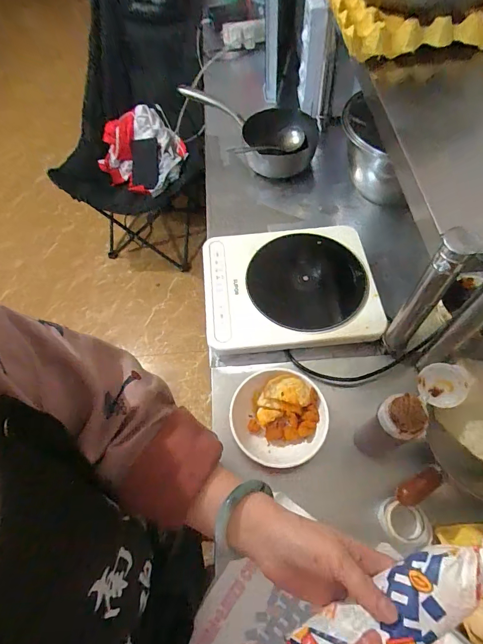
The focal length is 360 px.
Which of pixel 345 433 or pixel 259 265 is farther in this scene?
pixel 259 265

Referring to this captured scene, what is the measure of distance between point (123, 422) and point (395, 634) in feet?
0.864

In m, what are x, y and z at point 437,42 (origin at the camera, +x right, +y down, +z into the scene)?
(0.309, -0.441, 0.575)

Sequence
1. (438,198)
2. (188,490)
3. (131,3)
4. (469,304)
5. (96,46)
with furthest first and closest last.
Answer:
(96,46)
(131,3)
(438,198)
(469,304)
(188,490)

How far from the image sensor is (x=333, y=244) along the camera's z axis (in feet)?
2.270

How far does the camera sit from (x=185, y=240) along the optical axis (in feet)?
5.651

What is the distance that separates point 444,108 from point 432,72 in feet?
0.340

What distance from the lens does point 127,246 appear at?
1620 mm

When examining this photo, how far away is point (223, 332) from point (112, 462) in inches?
12.74

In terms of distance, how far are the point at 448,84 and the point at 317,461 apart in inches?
27.70

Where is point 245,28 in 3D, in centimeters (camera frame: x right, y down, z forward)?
(1.2, -84.7, 104.8)

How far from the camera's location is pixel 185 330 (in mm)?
1455

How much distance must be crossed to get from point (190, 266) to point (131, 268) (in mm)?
284

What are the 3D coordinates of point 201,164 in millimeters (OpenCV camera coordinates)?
(-146, -565, 1307)

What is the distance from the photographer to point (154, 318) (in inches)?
59.17

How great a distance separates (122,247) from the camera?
1.636m

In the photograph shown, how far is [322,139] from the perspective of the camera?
921 millimetres

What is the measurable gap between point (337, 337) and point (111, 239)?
134.7 centimetres

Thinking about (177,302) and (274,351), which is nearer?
(274,351)

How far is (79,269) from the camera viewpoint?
1.656 m

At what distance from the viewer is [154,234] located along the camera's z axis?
5.480ft

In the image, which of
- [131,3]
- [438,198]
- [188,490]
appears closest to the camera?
[188,490]

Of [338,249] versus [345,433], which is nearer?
[345,433]
